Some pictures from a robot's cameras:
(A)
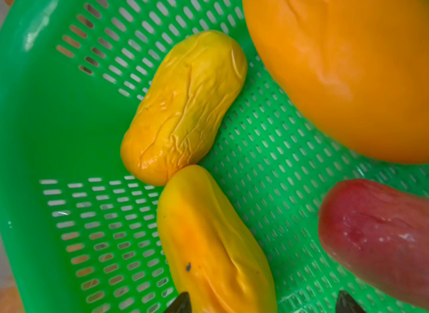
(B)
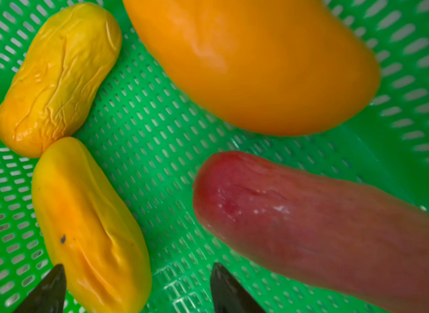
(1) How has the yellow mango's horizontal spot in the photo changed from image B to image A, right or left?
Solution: right
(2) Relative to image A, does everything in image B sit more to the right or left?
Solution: left
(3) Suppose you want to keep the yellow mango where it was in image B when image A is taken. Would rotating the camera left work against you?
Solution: yes
